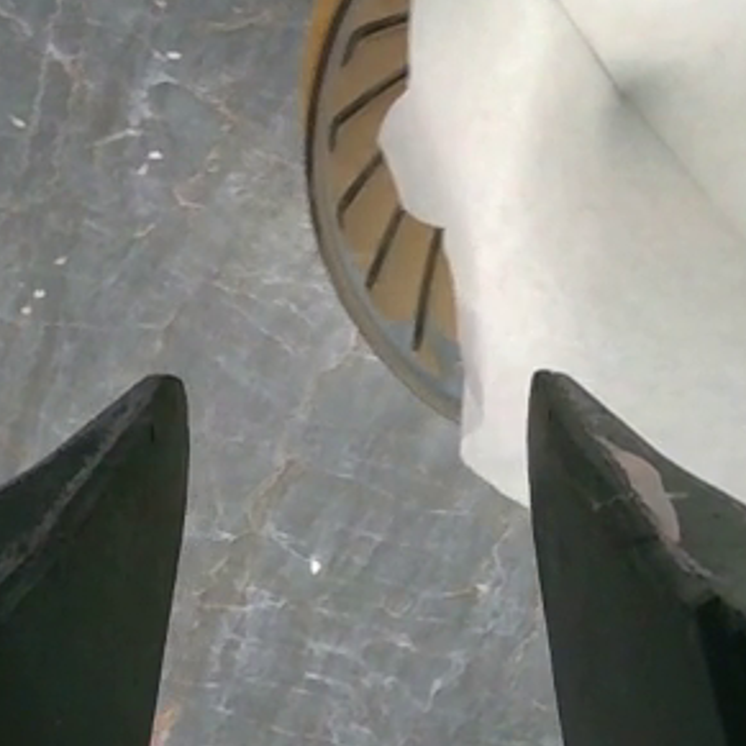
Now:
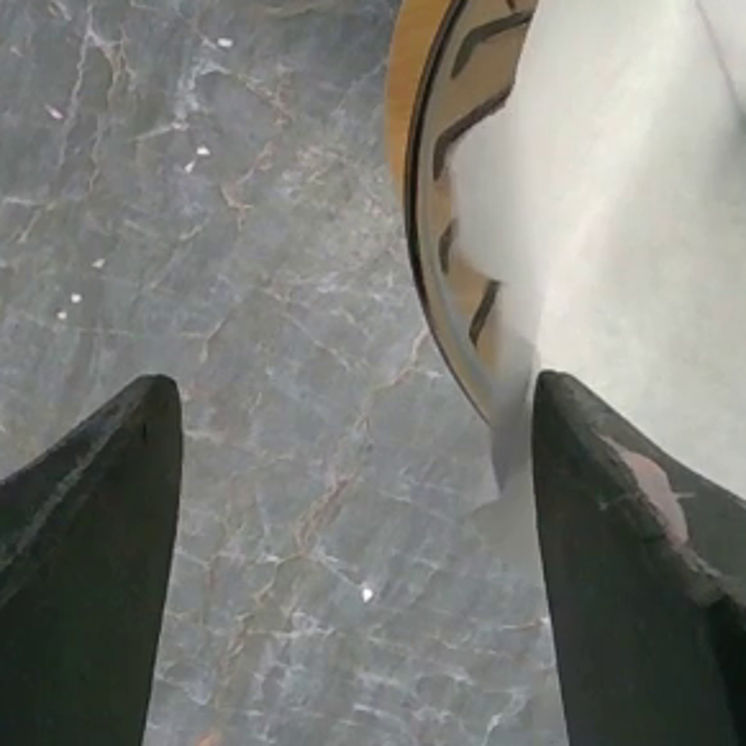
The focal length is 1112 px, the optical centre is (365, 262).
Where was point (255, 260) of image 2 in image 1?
[205, 255]
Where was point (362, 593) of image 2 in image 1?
[311, 566]
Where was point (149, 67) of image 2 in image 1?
[105, 79]
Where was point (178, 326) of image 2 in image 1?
[134, 319]
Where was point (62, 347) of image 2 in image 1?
[27, 340]
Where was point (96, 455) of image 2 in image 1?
on the gripper
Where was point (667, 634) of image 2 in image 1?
on the gripper
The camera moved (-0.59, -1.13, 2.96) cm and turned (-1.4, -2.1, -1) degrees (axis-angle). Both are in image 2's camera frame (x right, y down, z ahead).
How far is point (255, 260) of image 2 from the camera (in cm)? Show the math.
Same point in image 1: (205, 255)
Lens distortion: small
Without the rotation = (205, 255) rotated by (1.4, 2.1, 1) degrees = (247, 225)
Shift in y = 225 - 260 = -35 px
Pixels from centre = 225 - 262 = -37 px
Depth = (focal length * move down - pixels from centre * move ahead) / shift = (1112 * (-1.13) - (-37) * 2.96) / (-35) = (-1256.56 - (-109.52)) / (-35) = -1147.04 / (-35) = 32.8 cm
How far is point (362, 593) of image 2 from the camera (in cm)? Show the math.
Same point in image 1: (311, 566)
Lens distortion: small
Without the rotation = (311, 566) rotated by (1.4, 2.1, 1) degrees = (347, 536)
Shift in y = 536 - 593 = -57 px
Pixels from centre = 536 - 262 = 274 px
Depth = (focal length * move down - pixels from centre * move ahead) / shift = (1112 * (-1.13) - 274 * 2.96) / (-57) = (-1256.56 - 811.04) / (-57) = -2067.6 / (-57) = 36.3 cm
